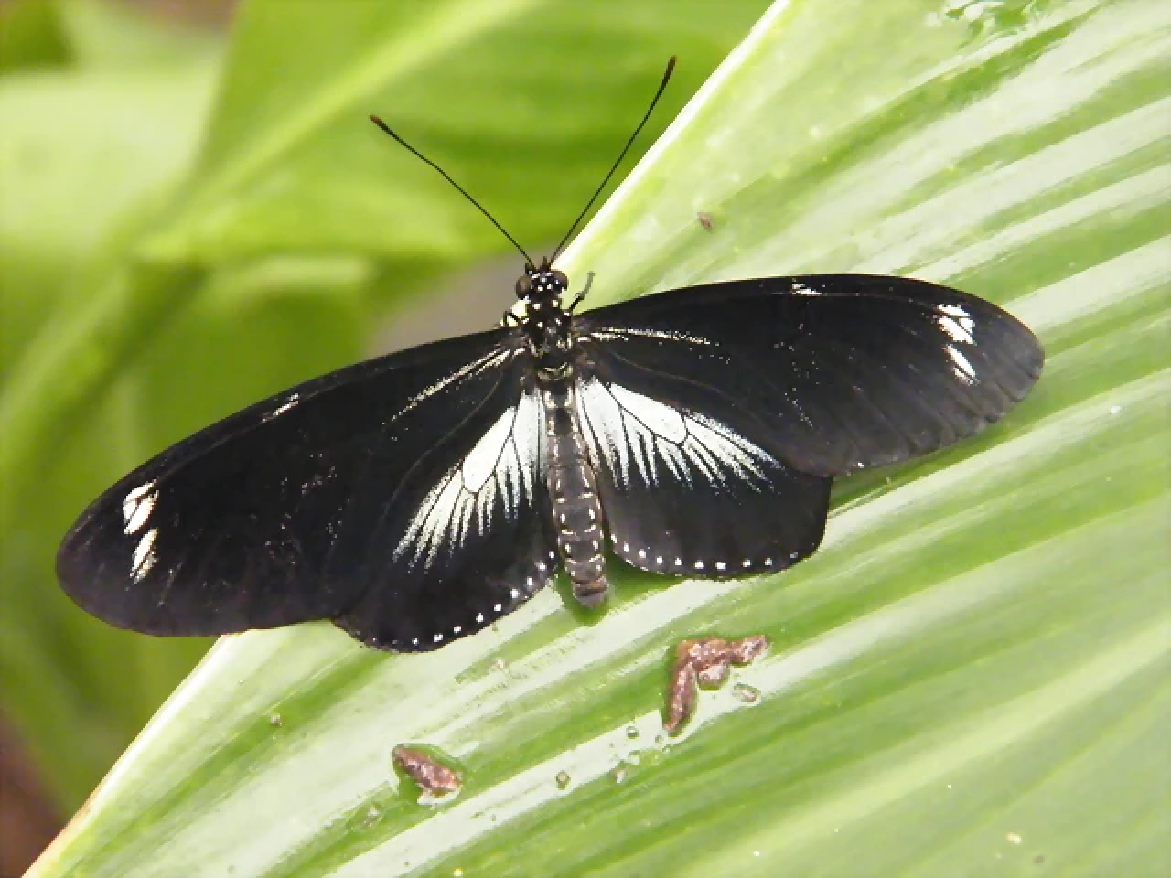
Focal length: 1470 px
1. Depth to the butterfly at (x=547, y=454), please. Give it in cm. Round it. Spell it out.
twelve centimetres
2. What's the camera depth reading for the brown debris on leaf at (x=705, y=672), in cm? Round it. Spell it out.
eleven centimetres
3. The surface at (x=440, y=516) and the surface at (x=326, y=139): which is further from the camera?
the surface at (x=326, y=139)
